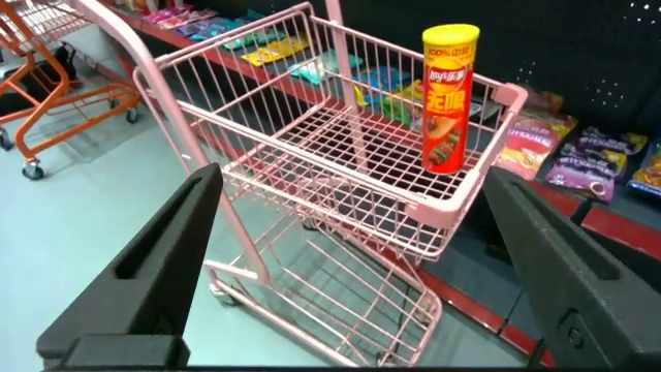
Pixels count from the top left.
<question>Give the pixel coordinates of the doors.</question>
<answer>I don't see the doors anywhere in the frame.</answer>
<question>Locate the chip can and estimate the distance from the camera (mm).</question>
<answer>(450, 98), 447 mm</answer>
